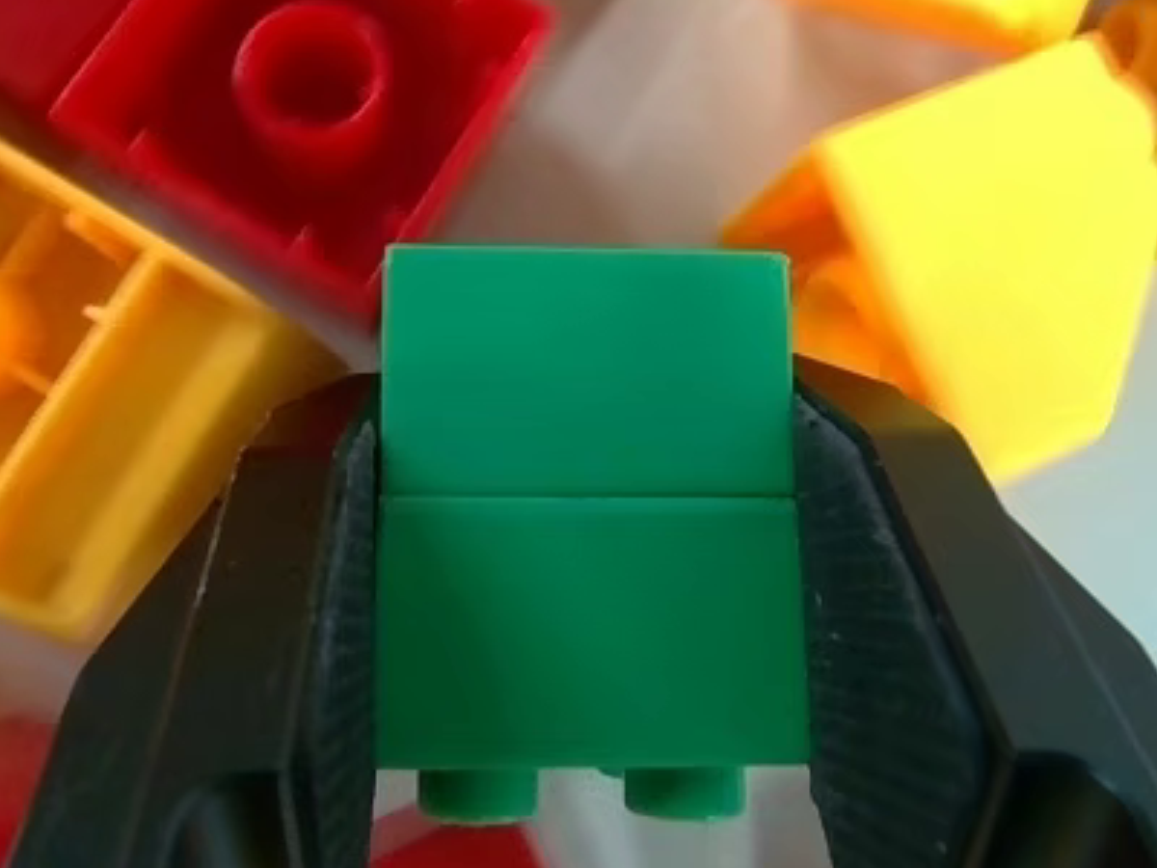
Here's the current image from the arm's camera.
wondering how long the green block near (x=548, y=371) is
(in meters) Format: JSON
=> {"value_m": 0.031}
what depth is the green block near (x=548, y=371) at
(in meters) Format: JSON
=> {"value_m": 0.086}
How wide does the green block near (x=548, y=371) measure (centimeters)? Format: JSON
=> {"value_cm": 1.9}
